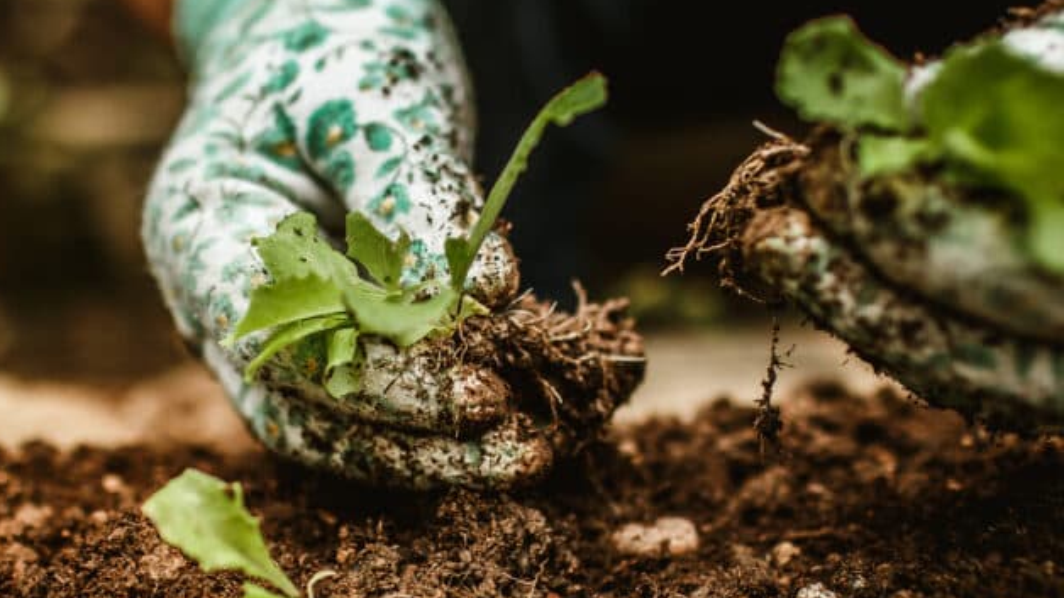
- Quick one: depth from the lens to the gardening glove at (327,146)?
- ~51.9 cm
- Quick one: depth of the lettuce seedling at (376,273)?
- ~45.8 cm
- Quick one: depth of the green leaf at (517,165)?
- ~43.9 cm
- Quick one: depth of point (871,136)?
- ~40.4 cm
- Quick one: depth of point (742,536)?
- ~49.1 cm
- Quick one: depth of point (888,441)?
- ~54.4 cm
